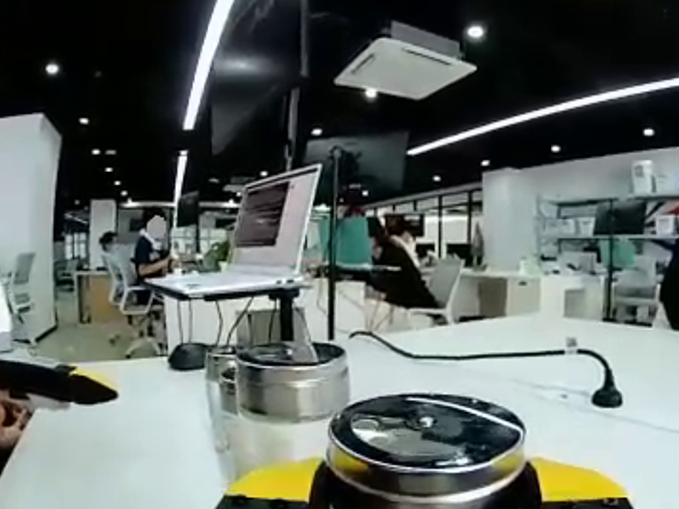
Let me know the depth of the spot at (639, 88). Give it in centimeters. approximately 267.5 cm
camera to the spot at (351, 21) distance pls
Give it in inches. approximately 121.6 in
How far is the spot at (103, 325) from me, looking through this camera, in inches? approximately 190.8 in
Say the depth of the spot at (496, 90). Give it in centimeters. approximately 406.0 cm
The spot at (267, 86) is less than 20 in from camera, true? no
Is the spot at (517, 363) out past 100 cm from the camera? no
